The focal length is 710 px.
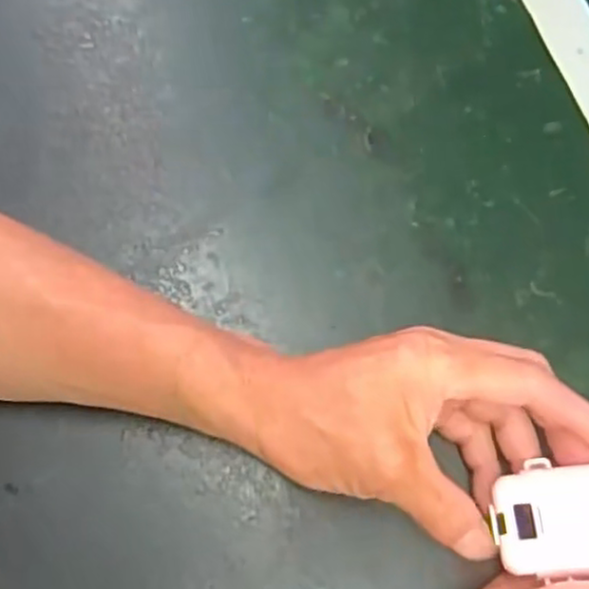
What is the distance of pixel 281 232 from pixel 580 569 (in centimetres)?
22.2

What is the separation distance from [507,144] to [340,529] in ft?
0.781

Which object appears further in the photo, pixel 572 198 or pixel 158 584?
pixel 572 198

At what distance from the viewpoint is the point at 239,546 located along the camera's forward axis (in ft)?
1.151

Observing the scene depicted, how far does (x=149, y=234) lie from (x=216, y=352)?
107 millimetres

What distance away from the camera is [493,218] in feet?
1.320

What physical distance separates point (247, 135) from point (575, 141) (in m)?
0.196

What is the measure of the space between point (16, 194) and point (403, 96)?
23.3 centimetres

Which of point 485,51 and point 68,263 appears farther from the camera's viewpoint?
point 485,51

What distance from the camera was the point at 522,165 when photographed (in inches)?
16.20

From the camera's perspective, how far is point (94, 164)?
1.345 feet

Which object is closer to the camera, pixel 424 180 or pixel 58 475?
pixel 58 475

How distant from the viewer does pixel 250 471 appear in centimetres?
36.2

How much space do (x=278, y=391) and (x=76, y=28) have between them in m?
0.275

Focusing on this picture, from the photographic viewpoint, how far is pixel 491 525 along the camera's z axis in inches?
12.20

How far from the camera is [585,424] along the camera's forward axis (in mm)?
295

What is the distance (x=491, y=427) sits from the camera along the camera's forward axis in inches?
13.27

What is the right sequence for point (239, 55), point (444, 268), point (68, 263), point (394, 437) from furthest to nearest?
point (239, 55), point (444, 268), point (68, 263), point (394, 437)

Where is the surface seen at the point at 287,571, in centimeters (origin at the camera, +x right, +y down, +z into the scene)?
(-0.3, 13.2, 34.6)

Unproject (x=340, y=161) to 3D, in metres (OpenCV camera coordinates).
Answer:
(0.027, -0.079, 0.415)

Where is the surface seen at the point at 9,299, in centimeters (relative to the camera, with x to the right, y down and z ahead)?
(-12.5, 0.2, 31.6)

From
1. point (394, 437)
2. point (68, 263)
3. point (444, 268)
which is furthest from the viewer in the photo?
point (444, 268)

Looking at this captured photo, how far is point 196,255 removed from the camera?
39.7cm
